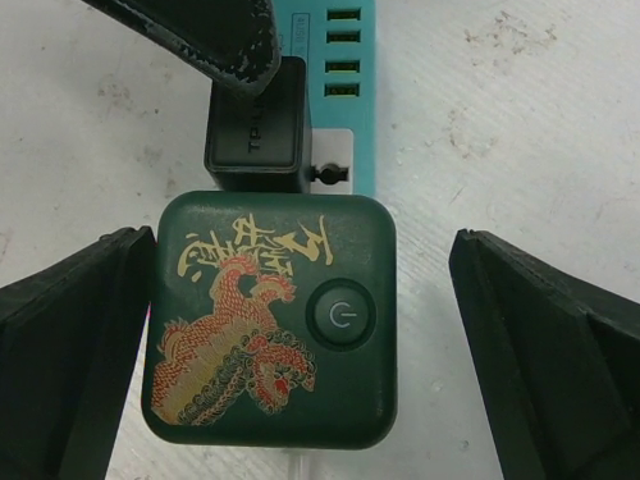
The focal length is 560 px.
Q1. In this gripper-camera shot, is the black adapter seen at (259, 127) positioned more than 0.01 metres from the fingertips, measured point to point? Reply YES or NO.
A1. YES

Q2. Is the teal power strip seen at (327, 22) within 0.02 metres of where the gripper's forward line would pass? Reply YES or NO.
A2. YES

